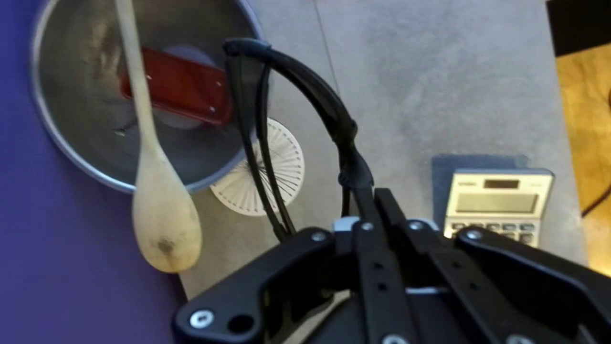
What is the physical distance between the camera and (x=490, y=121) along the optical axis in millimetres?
363

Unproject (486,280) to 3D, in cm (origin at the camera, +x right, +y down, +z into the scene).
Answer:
(4.7, 2.8, 9.1)

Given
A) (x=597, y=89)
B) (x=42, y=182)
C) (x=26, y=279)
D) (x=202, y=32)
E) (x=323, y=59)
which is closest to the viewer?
(x=26, y=279)

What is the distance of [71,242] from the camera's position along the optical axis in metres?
0.29

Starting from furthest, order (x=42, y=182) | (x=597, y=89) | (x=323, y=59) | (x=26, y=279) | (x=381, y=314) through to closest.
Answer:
1. (x=597, y=89)
2. (x=323, y=59)
3. (x=42, y=182)
4. (x=26, y=279)
5. (x=381, y=314)

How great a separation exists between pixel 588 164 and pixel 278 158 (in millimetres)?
1233

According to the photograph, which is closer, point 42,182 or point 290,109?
point 42,182

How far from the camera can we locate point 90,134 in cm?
31.7

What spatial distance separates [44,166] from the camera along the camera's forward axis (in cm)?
28.3

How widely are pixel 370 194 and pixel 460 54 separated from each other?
10.46 inches

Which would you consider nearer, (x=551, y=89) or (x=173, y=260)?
(x=173, y=260)

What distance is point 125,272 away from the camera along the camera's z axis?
35.0 centimetres

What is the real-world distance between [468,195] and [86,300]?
0.36m

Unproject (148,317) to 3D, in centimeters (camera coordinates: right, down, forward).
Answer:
(-16.7, 15.2, 36.9)

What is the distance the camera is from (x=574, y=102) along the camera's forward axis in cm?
111.3

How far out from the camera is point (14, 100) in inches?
10.46

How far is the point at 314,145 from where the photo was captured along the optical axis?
0.36 meters

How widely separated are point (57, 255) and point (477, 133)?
401 millimetres

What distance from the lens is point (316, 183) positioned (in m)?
0.37

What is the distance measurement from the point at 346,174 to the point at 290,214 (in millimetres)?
215

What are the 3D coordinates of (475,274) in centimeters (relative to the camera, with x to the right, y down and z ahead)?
(4.5, 2.7, 9.4)

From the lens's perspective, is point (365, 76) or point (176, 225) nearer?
point (176, 225)

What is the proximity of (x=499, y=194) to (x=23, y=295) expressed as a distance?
0.41 meters
